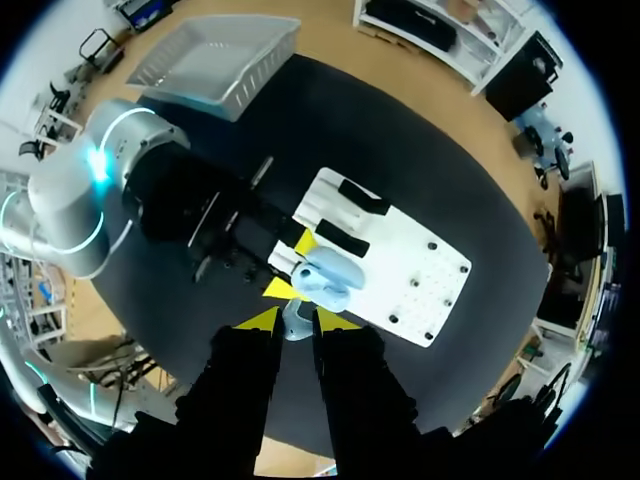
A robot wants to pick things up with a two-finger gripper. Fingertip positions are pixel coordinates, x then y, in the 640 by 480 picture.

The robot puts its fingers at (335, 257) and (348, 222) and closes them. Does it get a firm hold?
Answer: Yes

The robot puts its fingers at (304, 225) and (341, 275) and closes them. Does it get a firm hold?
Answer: No

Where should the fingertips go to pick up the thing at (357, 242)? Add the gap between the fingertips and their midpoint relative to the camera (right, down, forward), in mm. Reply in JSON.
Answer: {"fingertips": [[331, 253], [347, 225]], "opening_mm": 43, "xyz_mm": [44, 7, 279]}

